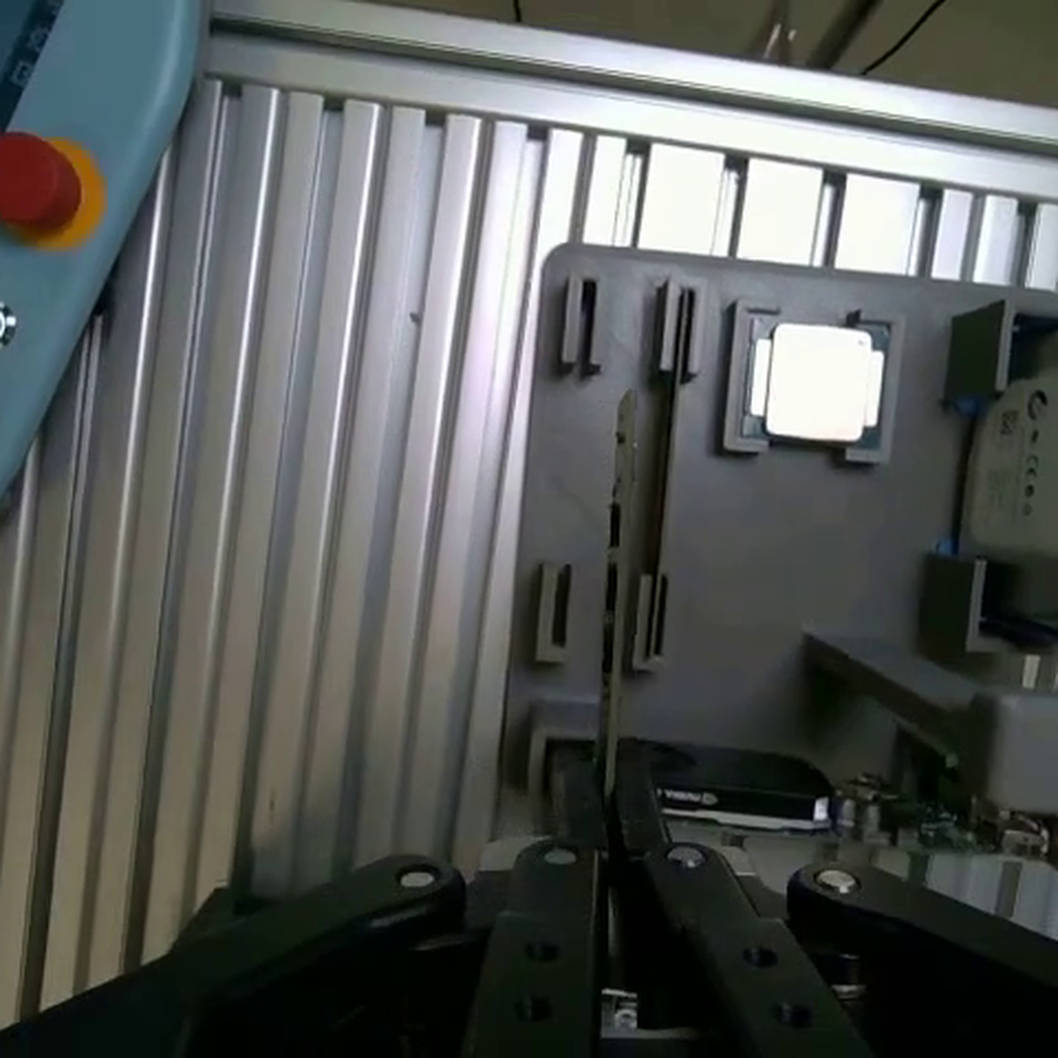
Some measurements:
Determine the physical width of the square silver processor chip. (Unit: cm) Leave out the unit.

4.9

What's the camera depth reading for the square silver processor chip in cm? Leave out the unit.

32.3

